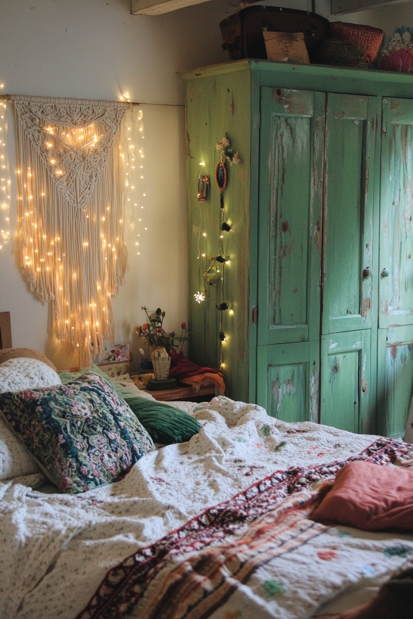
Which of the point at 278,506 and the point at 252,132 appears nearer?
the point at 278,506

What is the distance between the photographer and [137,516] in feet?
5.77

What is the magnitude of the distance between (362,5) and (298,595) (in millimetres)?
3282

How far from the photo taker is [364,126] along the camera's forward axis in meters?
3.41

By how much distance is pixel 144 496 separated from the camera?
6.13ft

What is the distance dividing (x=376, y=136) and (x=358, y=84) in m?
0.29

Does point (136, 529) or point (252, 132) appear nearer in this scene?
point (136, 529)

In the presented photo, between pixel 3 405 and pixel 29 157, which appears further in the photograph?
pixel 29 157

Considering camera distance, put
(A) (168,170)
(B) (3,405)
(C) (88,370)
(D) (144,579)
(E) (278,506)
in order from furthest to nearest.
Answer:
(A) (168,170)
(C) (88,370)
(B) (3,405)
(E) (278,506)
(D) (144,579)

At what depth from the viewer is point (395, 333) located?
365 cm

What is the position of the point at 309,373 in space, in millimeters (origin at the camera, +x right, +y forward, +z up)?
(526, 3346, -330)

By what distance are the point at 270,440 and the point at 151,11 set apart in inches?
84.7

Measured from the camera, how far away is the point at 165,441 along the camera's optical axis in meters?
2.33

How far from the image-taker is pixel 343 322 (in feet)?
11.2

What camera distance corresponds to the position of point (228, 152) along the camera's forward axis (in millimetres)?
3178

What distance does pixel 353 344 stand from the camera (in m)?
3.48

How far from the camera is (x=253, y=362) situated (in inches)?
125

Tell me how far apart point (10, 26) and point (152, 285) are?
1411 mm

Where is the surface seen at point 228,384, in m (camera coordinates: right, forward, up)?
(0.11, 3.33, -0.38)

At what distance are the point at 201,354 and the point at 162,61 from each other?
156cm

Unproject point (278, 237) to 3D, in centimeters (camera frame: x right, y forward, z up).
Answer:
(35, 320, 35)

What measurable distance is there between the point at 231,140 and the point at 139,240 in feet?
2.32

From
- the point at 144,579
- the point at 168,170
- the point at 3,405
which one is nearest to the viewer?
the point at 144,579
